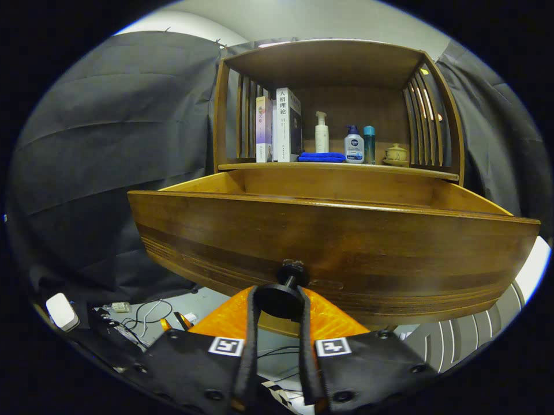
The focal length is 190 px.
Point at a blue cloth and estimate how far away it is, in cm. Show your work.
Location: (322, 157)
Edges: (299, 156), (346, 158)
Span in pixels = √((346 − 299)² + (158 − 156)²) = 47 px
Real span ≈ 13.3 cm
Distance from the camera = focal length × real span ÷ span in pixels = 190 × 13.3 ÷ 47 = 53.8 cm
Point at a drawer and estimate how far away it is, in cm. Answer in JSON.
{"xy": [336, 236], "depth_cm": 13.1}
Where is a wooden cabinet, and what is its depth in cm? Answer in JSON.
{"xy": [338, 104], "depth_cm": 56.6}
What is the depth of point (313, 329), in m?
0.081
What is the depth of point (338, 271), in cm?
14.2
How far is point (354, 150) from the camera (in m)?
0.511
